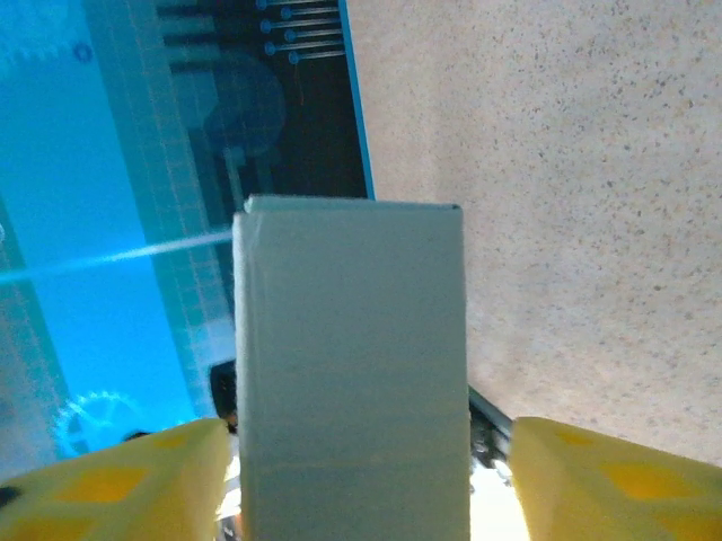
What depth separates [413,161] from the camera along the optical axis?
1.968 ft

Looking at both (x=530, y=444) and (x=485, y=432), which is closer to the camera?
(x=530, y=444)

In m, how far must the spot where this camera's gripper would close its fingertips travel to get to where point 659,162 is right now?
0.259

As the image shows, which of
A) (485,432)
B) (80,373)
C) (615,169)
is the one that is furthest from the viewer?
(80,373)

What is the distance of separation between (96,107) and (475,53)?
62.4 centimetres

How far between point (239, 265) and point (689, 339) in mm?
290

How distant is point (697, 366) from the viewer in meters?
0.260

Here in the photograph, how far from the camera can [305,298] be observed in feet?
0.246

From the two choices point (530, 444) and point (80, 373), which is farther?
point (80, 373)

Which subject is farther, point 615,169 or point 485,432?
point 485,432

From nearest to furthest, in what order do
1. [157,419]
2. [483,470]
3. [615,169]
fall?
[615,169]
[483,470]
[157,419]

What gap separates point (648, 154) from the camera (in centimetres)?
26.3

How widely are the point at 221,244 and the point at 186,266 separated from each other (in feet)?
0.243

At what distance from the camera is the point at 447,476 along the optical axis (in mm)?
82

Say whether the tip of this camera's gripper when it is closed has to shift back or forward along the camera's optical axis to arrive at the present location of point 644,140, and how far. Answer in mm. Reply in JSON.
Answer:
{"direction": "forward", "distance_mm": 171}

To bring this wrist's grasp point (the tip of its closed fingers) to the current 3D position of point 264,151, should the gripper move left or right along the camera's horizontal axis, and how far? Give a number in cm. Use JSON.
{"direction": "left", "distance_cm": 17.9}

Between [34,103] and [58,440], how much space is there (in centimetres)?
57.7

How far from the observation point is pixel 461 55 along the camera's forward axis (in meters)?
0.431

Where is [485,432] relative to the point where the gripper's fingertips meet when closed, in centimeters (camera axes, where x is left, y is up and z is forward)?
(-14.8, -15.7, 44.2)

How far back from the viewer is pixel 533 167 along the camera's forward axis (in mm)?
367

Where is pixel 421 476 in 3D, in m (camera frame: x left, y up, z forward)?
(-0.011, -0.037, 0.081)

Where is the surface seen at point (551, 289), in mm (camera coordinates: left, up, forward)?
(-161, -12, 376)

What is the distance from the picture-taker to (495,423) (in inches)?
20.44

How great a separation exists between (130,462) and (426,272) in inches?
2.33

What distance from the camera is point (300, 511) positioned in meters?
0.077

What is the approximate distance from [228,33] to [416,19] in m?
0.398

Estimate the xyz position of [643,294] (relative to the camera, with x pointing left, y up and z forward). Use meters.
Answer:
(-0.184, -0.013, 0.287)
